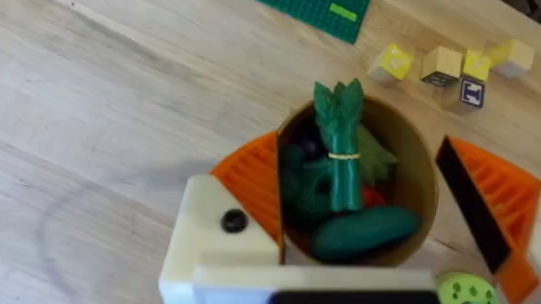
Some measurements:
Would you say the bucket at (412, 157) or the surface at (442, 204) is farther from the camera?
The surface at (442, 204).
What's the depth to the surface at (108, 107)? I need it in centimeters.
34.4 centimeters.
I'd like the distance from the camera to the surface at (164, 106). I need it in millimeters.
353 millimeters.
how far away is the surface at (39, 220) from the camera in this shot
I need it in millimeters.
310 millimeters.
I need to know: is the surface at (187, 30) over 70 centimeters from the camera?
No.
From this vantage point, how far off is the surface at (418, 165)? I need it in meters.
0.288 meters.
